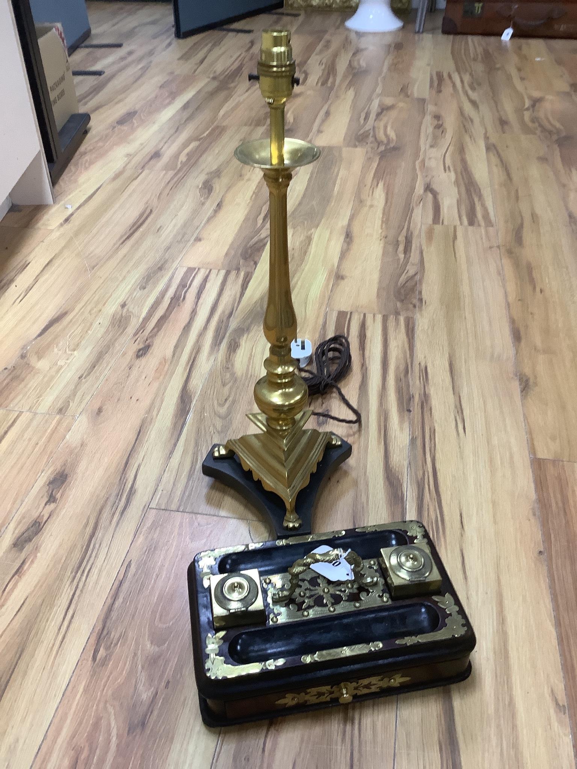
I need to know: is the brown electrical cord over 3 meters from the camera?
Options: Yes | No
No
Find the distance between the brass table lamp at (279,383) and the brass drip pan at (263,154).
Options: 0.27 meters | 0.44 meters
0.27 meters
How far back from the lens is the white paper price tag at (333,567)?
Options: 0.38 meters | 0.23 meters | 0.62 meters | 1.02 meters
1.02 meters
